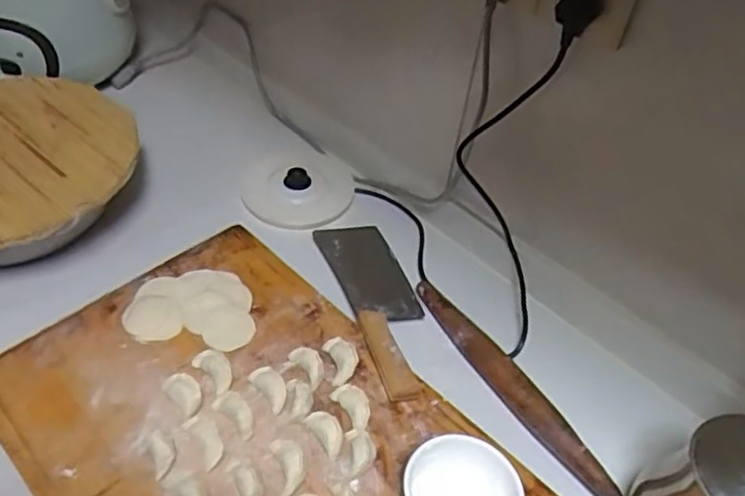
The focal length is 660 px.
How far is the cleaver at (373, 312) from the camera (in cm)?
74.9
